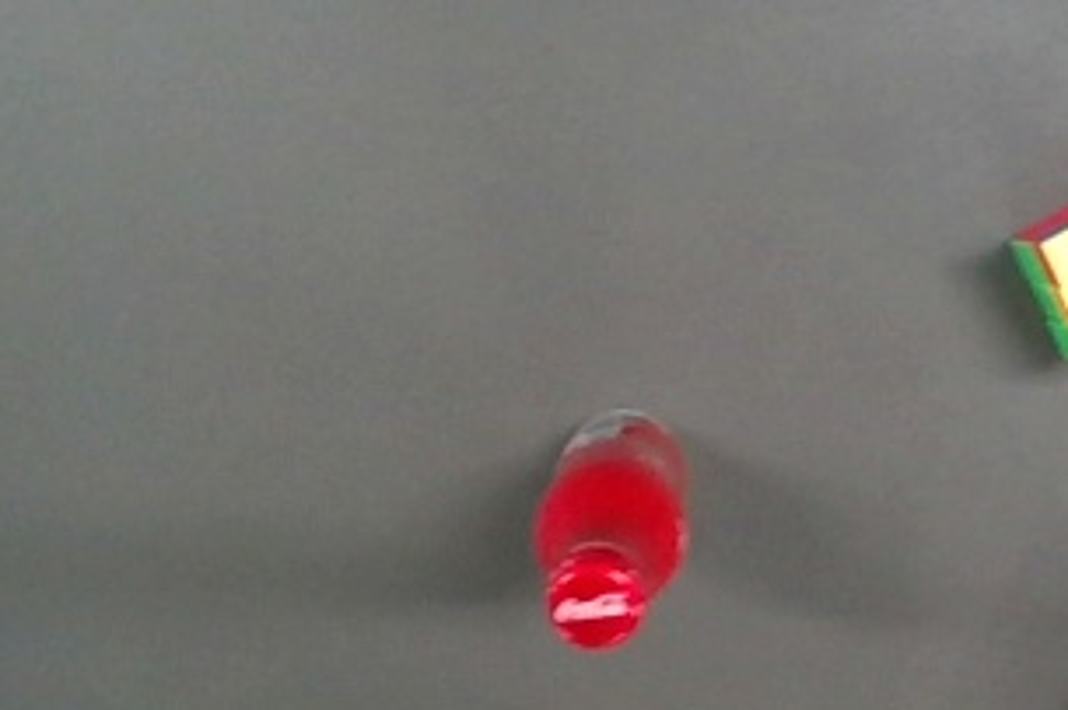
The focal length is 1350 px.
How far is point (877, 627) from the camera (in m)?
0.595
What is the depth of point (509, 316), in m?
0.554
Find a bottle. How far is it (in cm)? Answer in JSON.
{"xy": [611, 515], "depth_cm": 43.7}
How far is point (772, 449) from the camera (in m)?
0.572
